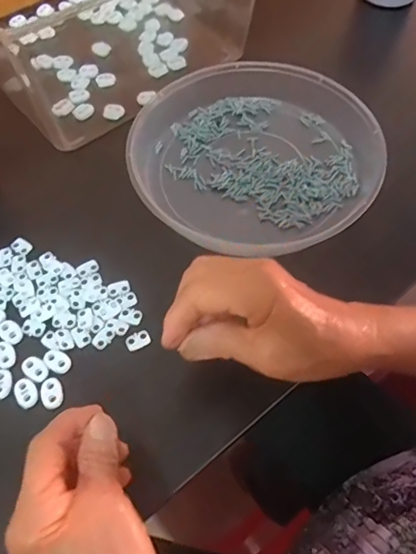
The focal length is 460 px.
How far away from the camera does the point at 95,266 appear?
1.331 ft

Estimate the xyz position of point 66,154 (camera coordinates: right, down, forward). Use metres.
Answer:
(-0.146, -0.126, 0.475)

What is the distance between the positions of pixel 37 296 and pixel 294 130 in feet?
1.019

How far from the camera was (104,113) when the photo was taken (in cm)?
50.0

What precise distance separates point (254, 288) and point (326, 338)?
0.052 m

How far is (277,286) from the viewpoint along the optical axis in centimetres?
25.3

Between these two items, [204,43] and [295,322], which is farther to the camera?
[204,43]

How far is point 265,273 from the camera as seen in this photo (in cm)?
25.4

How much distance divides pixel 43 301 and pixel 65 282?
0.024 m

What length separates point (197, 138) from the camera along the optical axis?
19.03 inches

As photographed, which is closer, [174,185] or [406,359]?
[406,359]

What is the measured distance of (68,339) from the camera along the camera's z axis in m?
0.369

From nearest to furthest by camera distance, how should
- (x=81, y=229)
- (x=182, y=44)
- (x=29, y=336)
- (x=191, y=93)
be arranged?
(x=29, y=336), (x=81, y=229), (x=191, y=93), (x=182, y=44)

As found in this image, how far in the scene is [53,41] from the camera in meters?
0.583

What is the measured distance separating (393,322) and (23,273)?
30.0cm

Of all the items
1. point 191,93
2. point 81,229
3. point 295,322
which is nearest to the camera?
point 295,322

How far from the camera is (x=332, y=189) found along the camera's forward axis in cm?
44.2

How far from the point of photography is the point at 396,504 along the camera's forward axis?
0.361 metres

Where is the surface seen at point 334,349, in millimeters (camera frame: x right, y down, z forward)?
(72, 42, 266)

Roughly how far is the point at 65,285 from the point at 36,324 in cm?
4.1

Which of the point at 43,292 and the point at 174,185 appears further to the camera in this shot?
the point at 174,185

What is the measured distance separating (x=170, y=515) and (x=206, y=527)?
76 mm

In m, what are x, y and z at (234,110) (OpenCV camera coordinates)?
(0.029, -0.181, 0.504)
